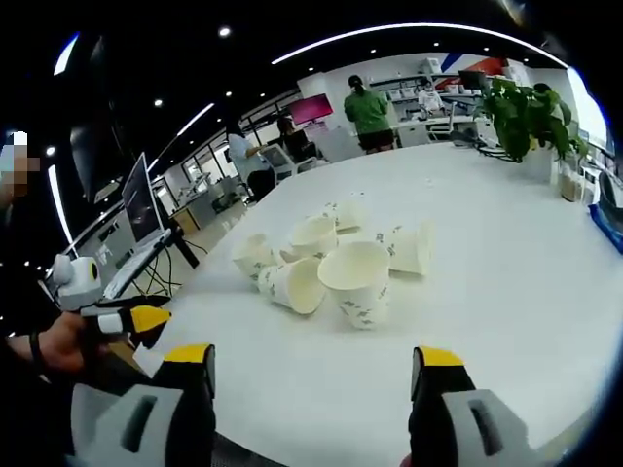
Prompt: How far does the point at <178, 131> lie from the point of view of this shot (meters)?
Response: 3.462

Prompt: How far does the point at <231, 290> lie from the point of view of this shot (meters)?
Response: 0.387

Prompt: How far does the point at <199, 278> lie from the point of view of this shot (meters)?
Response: 0.496

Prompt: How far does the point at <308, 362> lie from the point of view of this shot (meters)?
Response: 0.205

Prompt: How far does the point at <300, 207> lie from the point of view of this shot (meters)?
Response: 0.618

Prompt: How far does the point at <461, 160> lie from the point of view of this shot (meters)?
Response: 0.508

